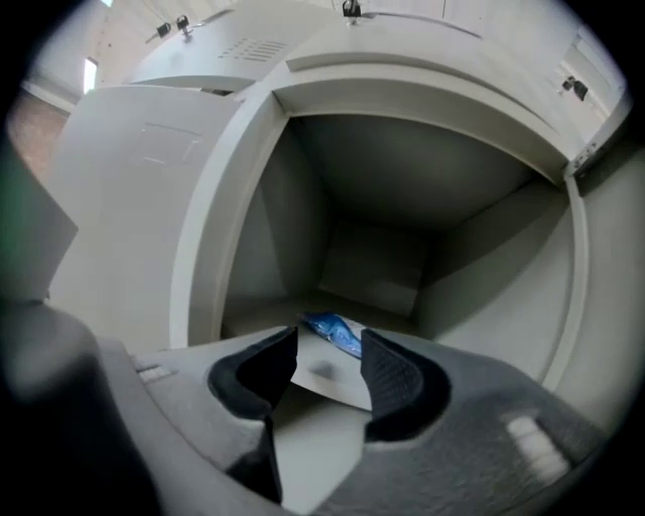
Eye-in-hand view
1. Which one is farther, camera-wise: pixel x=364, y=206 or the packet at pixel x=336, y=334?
Pixel x=364, y=206.
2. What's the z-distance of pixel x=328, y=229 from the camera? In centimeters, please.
42 centimeters.
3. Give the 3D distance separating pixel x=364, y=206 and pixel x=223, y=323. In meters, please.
0.33 meters.
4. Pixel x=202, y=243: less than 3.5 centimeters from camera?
No.
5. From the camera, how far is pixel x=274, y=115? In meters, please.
0.09 meters.
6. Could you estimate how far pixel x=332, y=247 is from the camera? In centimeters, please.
48 centimeters.
